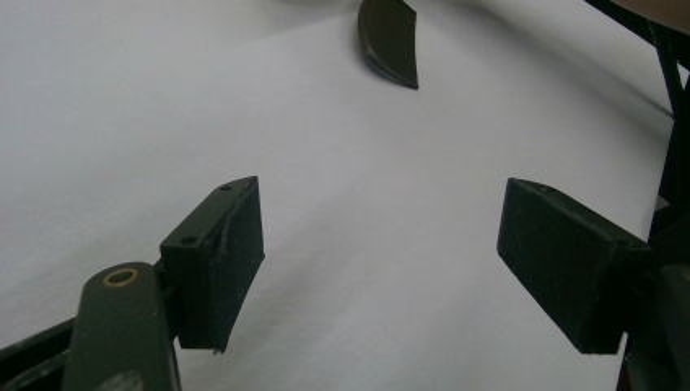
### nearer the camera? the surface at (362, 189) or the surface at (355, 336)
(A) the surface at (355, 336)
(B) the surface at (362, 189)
A

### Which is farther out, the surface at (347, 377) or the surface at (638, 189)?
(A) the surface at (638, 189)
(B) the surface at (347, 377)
A

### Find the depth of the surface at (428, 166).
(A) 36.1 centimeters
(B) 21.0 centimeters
B

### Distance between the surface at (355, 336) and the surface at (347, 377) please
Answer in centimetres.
1.5 centimeters

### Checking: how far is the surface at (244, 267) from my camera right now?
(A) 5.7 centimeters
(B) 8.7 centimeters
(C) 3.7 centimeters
B

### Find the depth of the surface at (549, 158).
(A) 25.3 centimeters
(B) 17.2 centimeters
A

